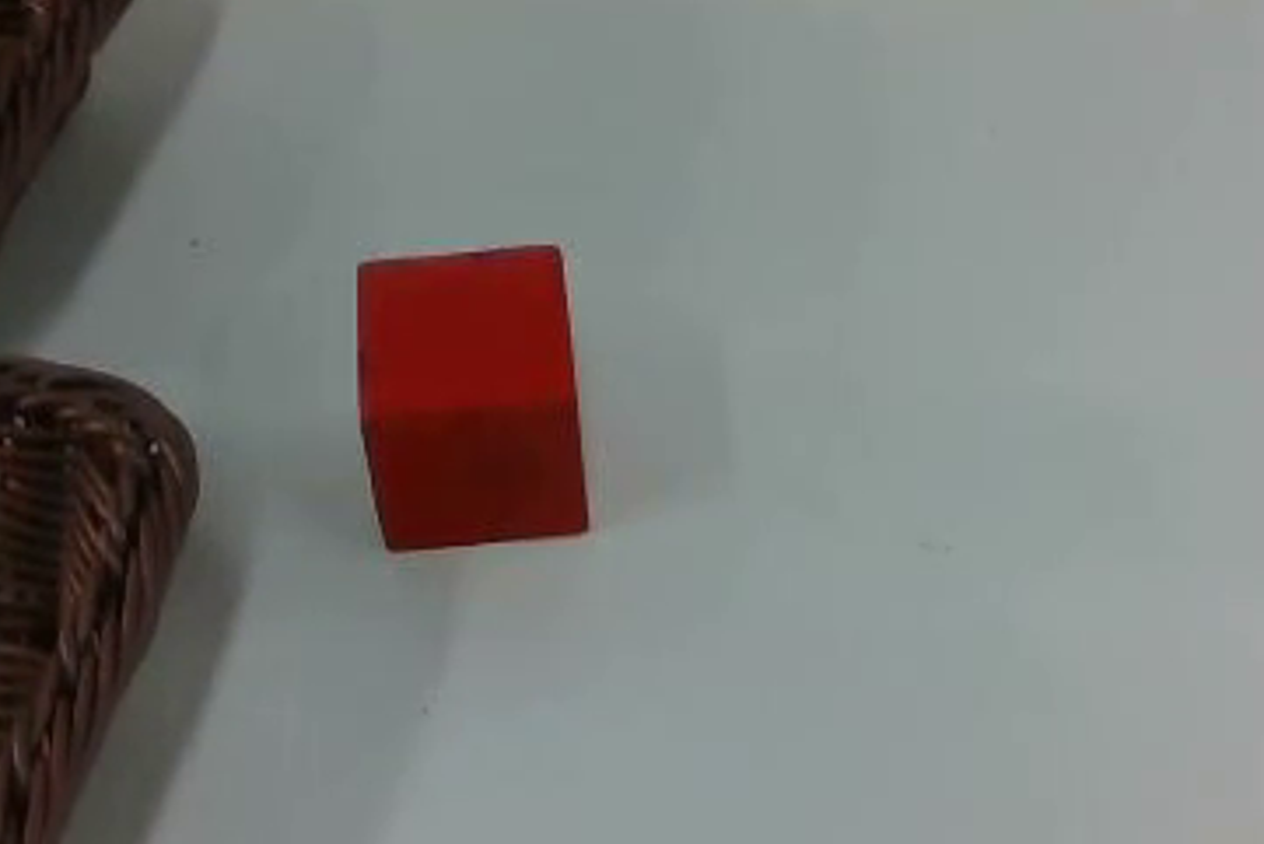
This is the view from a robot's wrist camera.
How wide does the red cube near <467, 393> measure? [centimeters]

4.6 centimeters

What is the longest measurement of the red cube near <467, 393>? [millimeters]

67 millimeters

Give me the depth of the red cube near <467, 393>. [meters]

0.463 meters

